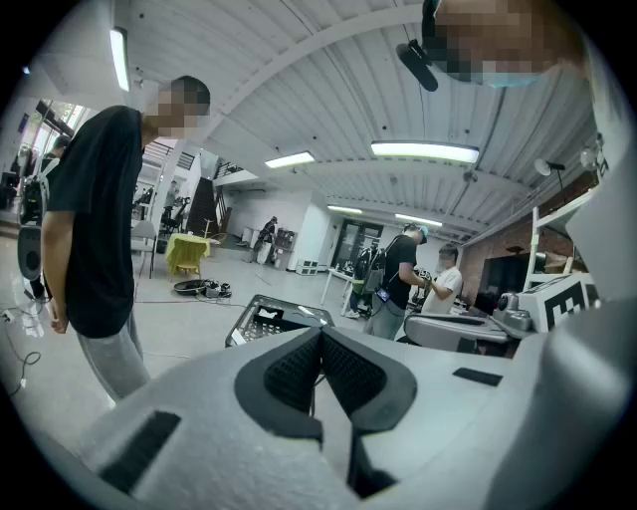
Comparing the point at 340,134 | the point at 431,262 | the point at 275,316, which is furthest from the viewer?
the point at 431,262

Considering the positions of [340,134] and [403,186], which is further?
[403,186]

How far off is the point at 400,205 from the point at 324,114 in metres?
3.266

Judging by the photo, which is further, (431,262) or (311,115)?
(431,262)

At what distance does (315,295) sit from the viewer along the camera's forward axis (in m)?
3.468

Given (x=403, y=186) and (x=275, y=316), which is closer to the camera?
(x=275, y=316)

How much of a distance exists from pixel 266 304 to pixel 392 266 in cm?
104.9

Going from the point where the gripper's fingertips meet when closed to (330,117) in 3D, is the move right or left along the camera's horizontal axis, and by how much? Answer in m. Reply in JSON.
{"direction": "right", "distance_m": 0.159}

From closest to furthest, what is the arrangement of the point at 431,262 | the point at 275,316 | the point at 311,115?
the point at 275,316 → the point at 311,115 → the point at 431,262

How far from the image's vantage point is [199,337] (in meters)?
1.164

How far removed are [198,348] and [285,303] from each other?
0.984 meters

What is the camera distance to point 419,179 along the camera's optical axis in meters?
2.389

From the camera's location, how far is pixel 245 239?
572.0cm

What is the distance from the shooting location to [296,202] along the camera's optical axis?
497.4cm

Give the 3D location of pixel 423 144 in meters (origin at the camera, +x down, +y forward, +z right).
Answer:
(-1.162, 1.195, 1.113)

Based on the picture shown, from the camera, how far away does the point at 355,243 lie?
17.528ft

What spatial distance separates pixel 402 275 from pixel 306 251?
4.283 m

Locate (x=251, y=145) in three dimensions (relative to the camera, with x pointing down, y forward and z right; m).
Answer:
(-2.440, 2.790, -1.521)

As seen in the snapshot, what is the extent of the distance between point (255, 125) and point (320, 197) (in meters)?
3.249

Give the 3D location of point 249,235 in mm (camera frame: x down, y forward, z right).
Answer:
(-734, 5633, -2761)

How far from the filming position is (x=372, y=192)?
374.9 centimetres

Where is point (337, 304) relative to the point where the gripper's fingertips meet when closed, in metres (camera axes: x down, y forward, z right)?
(1.100, 3.212, 0.428)

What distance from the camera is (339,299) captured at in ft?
12.056

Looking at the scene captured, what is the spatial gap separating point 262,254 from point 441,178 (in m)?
4.932

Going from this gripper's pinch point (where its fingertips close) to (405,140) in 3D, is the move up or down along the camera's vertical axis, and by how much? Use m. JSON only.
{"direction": "up", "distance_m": 1.314}

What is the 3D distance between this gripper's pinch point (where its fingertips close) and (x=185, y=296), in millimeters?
2470

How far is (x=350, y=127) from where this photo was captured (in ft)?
5.792
